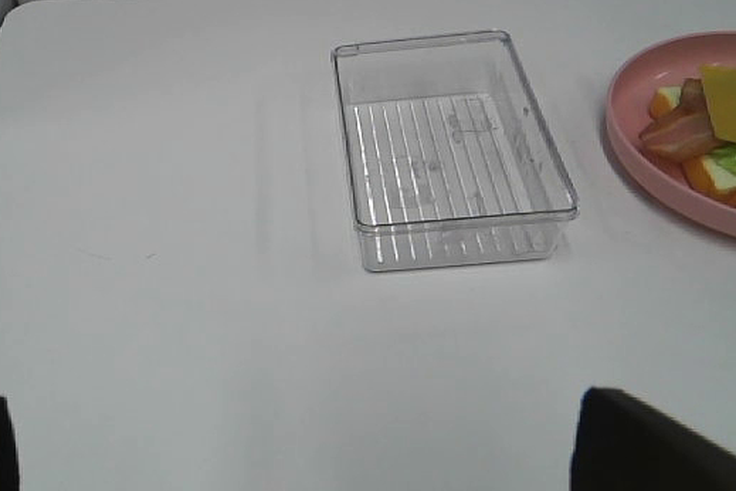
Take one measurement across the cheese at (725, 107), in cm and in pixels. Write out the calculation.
Actual span ≈ 4.6 cm
Edges: (725, 67), (725, 139)
Span in pixels = 139 − 67 = 72 px
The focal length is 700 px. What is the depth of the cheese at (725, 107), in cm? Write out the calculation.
Distance = focal length × actual span ÷ span in pixels = 700 × 4.6 ÷ 72 = 44.7 cm
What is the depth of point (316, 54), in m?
0.614
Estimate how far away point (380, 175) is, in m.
0.510
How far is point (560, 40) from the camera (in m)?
0.603
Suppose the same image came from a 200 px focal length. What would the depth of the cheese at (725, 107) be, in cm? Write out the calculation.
Distance = focal length × actual span ÷ span in pixels = 200 × 4.6 ÷ 72 = 12.8 cm
